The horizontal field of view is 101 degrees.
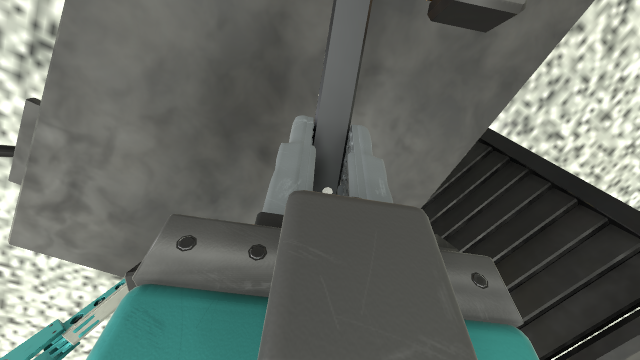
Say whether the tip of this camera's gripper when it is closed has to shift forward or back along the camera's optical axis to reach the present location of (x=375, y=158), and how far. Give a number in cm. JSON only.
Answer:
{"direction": "back", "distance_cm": 3.1}

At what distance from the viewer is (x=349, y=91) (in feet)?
0.468

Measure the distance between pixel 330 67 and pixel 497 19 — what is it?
0.092 meters

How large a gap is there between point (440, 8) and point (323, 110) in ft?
0.270

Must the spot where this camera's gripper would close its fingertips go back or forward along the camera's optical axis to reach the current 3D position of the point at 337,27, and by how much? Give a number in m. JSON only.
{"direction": "back", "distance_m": 0.019}

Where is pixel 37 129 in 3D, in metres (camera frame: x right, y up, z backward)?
(-0.259, 0.046, -0.243)

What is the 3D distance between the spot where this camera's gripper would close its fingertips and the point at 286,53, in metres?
0.132

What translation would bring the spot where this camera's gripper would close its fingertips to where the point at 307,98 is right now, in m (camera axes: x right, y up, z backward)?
(-0.017, 0.058, -0.106)

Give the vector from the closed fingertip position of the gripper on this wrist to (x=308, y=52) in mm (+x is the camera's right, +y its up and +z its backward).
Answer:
(-15, 95, -88)

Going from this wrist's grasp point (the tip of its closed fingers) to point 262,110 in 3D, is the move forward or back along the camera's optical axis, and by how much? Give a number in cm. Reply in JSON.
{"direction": "forward", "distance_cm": 10.5}

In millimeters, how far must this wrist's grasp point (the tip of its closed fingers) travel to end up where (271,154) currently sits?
137

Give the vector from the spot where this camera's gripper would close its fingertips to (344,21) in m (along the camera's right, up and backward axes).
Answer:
(0.008, 0.059, 0.020)

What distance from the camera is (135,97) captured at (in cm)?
24.2

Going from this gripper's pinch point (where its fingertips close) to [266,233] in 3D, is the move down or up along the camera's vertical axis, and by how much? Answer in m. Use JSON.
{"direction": "down", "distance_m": 0.038}

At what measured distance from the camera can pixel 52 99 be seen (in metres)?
0.234

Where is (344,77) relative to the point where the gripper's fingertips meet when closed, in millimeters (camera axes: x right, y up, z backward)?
(8, 32, 15)

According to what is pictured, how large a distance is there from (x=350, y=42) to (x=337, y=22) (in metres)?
0.012

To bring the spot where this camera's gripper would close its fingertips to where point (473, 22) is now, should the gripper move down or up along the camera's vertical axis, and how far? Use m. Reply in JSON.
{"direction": "up", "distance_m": 0.065}

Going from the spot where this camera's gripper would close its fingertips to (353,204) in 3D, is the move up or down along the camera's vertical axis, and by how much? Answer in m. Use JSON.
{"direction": "down", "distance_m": 0.028}

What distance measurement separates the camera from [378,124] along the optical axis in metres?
0.283
